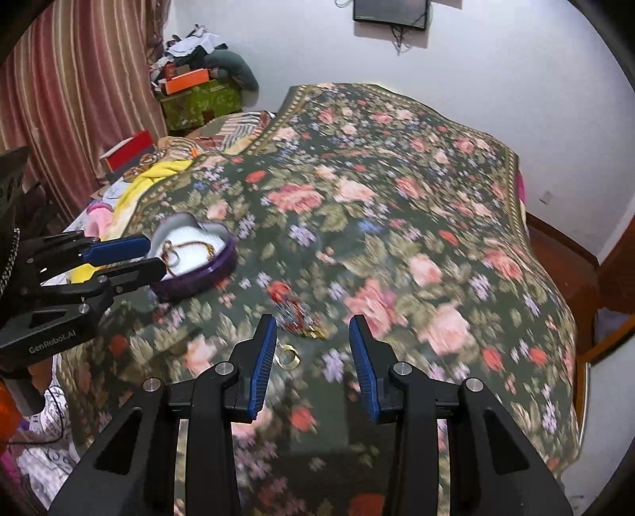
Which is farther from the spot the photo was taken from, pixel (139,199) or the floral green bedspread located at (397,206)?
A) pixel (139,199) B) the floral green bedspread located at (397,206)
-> A
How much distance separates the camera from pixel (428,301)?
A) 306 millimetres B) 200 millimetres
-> B
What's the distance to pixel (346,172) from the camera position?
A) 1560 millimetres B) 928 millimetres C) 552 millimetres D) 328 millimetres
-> D
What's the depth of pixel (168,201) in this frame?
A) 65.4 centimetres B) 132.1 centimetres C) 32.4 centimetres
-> C
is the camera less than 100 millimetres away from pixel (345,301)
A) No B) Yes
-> A
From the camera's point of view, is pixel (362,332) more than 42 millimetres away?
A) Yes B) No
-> A
